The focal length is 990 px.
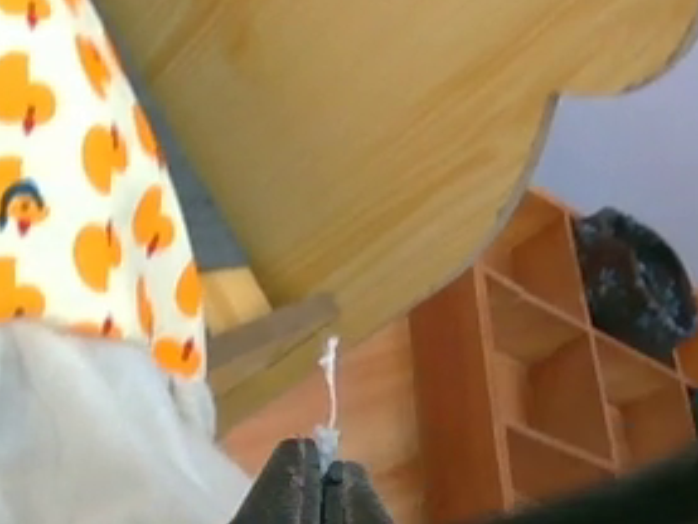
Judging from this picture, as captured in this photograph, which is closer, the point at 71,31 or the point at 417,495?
the point at 71,31

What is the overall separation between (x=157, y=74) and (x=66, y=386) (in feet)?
0.514

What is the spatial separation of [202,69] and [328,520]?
9.76 inches

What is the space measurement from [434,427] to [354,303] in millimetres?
165

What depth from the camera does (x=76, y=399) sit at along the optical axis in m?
0.225

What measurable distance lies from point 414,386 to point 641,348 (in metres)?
0.145

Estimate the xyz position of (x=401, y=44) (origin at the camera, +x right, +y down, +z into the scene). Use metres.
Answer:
(0.015, -0.062, 0.291)

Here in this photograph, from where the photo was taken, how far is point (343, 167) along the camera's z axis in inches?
12.22

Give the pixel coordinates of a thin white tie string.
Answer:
(331, 361)

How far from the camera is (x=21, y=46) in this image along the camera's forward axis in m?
0.208

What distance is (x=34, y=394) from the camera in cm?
21.6

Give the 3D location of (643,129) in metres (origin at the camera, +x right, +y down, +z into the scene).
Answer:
(0.204, -0.090, 0.698)

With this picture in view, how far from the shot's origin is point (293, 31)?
312 mm

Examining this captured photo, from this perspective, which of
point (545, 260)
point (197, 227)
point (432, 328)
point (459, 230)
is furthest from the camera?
point (545, 260)

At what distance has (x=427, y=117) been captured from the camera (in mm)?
290

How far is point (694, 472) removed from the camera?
0.733 ft

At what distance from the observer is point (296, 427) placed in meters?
0.422

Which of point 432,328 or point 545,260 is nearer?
point 432,328
